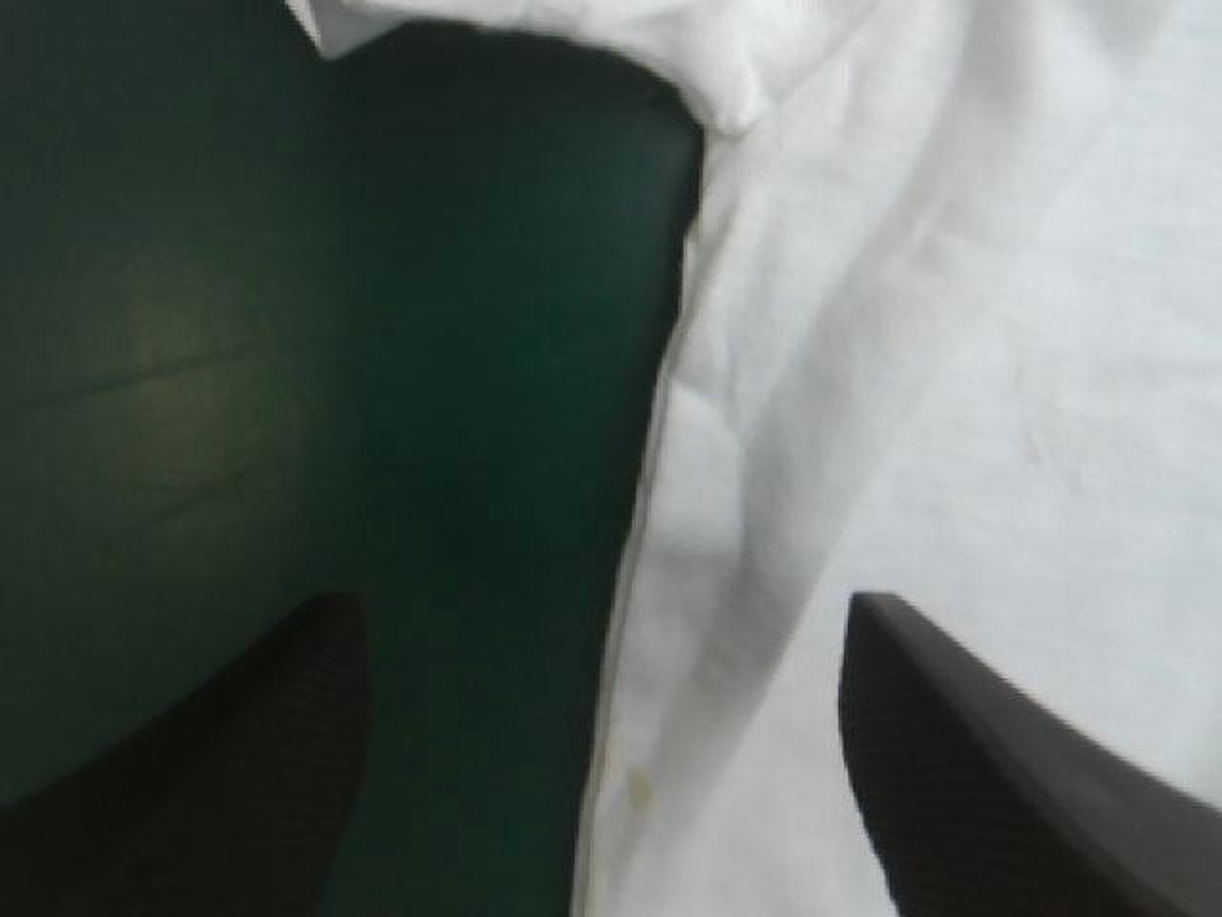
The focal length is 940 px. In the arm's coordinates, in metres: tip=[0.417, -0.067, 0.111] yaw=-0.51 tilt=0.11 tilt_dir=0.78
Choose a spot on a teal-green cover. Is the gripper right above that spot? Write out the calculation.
Teal-green cover: pixel (289, 383)
Going straight down, the gripper lands at: (606, 561)
Error right in the picture: about -0.047 m
Error up in the picture: about 0.030 m
Picture right, in the arm's axes = (cos(yaw), sin(yaw)) = (cos(-0.51), sin(-0.51)) = (0.873, -0.488)
Picture up, in the arm's axes = (-sin(yaw), cos(yaw)) = (0.488, 0.873)
Move = error right * picture right + error up * picture up = -0.047 * (0.873, -0.488) + 0.030 * (0.488, 0.873) = (-0.026, 0.049) m
Target = tip + move = (0.417, -0.067) + (-0.026, 0.049) = (0.391, -0.018) m
Length of the move = sqrt((-0.026)^2 + 0.049^2) = 0.055 m
Lined up (within 0.02 m)? 0.055 >= 0.02, so no
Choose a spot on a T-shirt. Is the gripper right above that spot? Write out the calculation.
T-shirt: pixel (953, 383)
Going straight down, the gripper lands at: (606, 561)
Error right in the picture: about 0.052 m
Error up in the picture: about 0.027 m
Picture right, in the arm's axes = (cos(yaw), sin(yaw)) = (cos(-0.51), sin(-0.51)) = (0.873, -0.488)
Picture up, in the arm's axes = (-sin(yaw), cos(yaw)) = (0.488, 0.873)
Move = error right * picture right + error up * picture up = 0.052 * (0.873, -0.488) + 0.027 * (0.488, 0.873) = (0.059, -0.002) m
Target = tip + move = (0.417, -0.067) + (0.059, -0.002) = (0.476, -0.069) m
Length of the move = sqrt(0.059^2 + (-0.002)^2) = 0.059 m
Lined up (within 0.02 m)? 0.059 >= 0.02, so no
